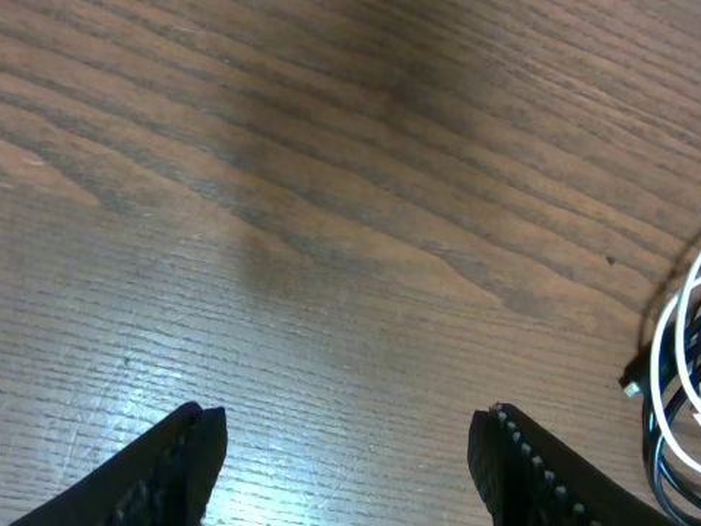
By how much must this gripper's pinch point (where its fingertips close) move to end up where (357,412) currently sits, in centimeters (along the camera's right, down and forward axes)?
(0.4, 2.7, 9.6)

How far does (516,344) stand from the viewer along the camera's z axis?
0.658ft

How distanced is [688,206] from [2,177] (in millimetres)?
275

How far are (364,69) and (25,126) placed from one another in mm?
122

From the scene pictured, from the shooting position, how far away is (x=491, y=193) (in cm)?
19.3

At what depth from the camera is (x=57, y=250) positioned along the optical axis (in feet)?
0.55

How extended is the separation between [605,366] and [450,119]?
0.13 metres

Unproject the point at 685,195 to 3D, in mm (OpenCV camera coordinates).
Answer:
(148, -30, 208)

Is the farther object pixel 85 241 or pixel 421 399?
pixel 421 399

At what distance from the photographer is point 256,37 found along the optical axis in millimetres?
172

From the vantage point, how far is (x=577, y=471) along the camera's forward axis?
0.218 feet

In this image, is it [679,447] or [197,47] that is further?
[679,447]

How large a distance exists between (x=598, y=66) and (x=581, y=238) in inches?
2.82

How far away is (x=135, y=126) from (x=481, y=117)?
0.13 metres

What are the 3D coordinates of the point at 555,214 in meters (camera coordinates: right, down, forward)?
(0.086, -0.020, 0.198)

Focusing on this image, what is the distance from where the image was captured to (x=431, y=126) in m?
0.19

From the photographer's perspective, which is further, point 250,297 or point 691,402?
point 691,402

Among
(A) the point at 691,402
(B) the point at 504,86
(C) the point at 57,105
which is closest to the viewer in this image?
(C) the point at 57,105

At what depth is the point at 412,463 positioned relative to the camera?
0.649 ft

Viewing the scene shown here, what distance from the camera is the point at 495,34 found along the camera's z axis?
187 millimetres

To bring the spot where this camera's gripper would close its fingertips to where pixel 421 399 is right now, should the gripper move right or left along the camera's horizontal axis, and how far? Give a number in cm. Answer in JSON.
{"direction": "right", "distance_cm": 3.0}

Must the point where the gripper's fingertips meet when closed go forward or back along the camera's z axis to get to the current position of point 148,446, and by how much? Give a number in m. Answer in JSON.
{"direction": "back", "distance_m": 0.022}

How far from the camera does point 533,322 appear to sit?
20.1 cm

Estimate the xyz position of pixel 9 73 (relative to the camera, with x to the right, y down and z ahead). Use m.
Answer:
(-0.116, -0.064, 0.160)

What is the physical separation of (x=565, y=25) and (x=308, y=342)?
165 millimetres

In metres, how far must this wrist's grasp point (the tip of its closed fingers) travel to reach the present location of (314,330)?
0.09

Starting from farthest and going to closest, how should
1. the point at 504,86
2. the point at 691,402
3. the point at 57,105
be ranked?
the point at 691,402 → the point at 504,86 → the point at 57,105
